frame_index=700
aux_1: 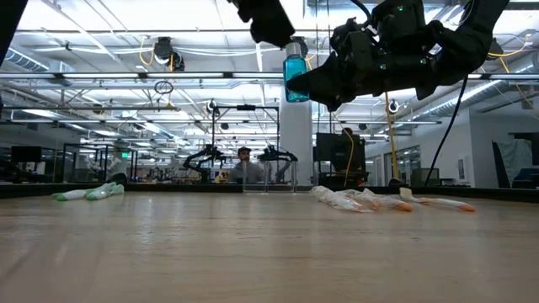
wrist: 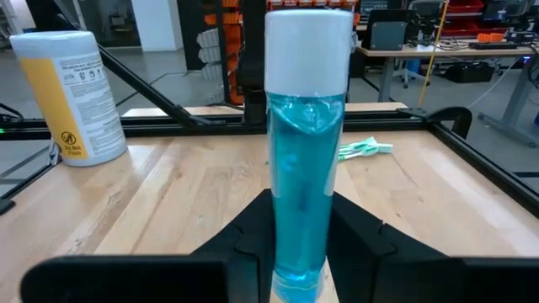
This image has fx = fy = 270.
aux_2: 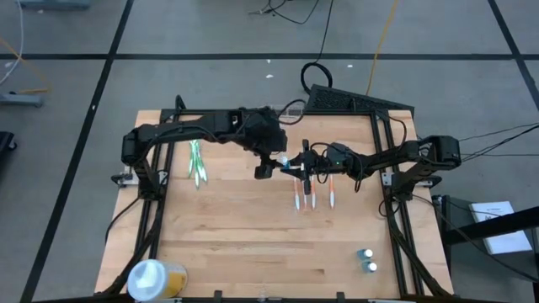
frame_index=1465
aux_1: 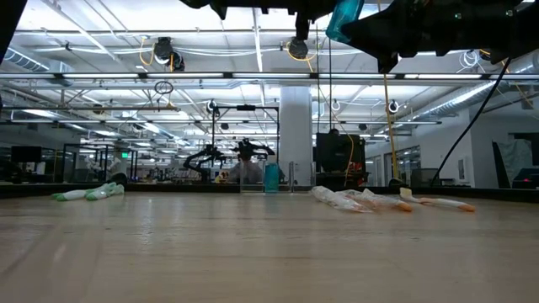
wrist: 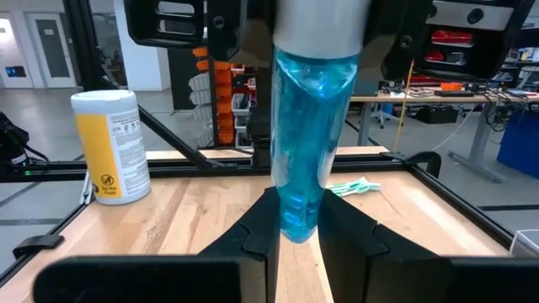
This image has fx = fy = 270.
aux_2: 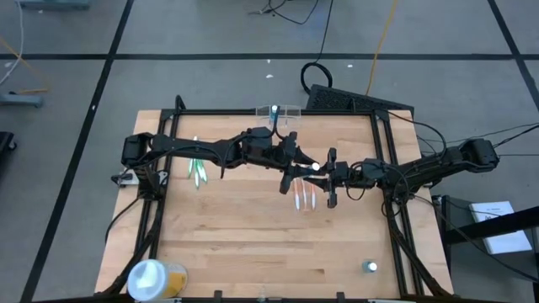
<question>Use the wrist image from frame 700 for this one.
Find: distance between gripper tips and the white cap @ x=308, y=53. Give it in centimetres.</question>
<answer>approx. 6.1 centimetres</answer>
